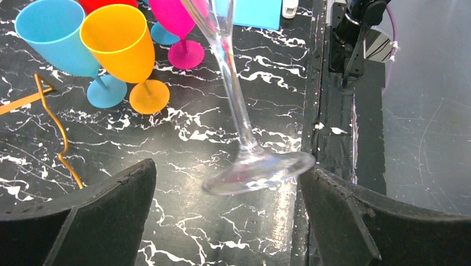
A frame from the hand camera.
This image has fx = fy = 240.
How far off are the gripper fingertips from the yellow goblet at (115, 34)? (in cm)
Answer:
30.5cm.
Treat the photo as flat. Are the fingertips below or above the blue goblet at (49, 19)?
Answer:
Below.
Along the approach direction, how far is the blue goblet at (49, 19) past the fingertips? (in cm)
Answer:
25.6cm.
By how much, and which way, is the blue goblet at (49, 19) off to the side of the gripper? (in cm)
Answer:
Left by 25.2cm.
